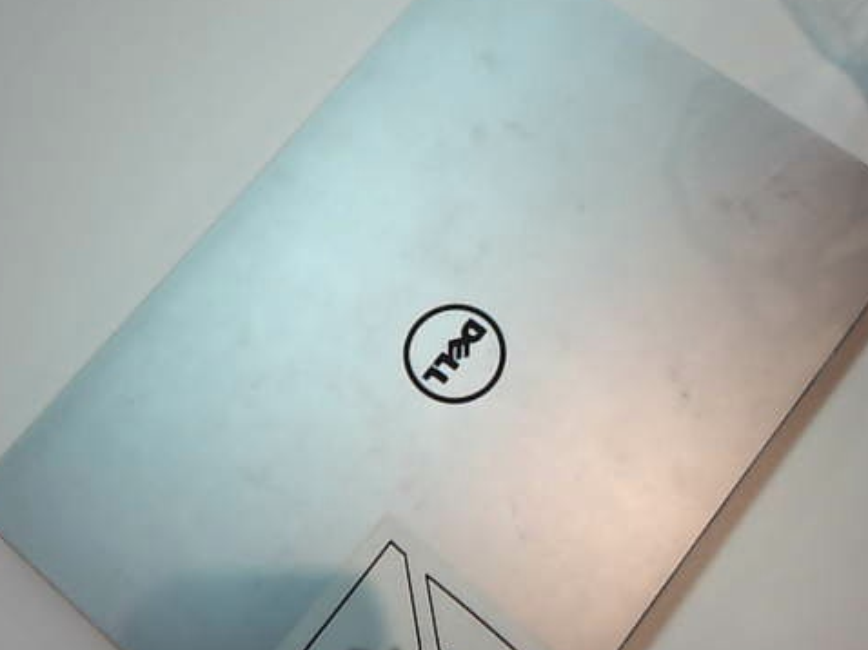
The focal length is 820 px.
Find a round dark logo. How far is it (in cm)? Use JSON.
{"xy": [453, 349], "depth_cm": 32.1}
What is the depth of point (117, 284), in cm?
35.9
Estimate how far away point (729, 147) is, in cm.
33.6
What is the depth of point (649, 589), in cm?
29.7
